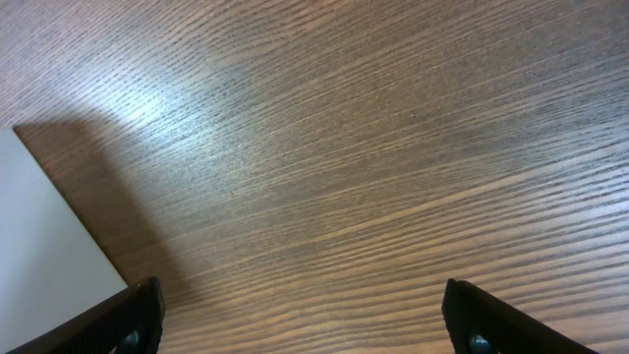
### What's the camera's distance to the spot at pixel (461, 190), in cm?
18.6

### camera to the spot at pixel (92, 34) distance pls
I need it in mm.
202

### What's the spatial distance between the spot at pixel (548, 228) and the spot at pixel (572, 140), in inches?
2.1

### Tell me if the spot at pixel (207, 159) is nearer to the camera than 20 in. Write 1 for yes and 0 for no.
1

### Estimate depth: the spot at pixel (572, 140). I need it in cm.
16.4

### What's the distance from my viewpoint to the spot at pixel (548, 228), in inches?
7.2

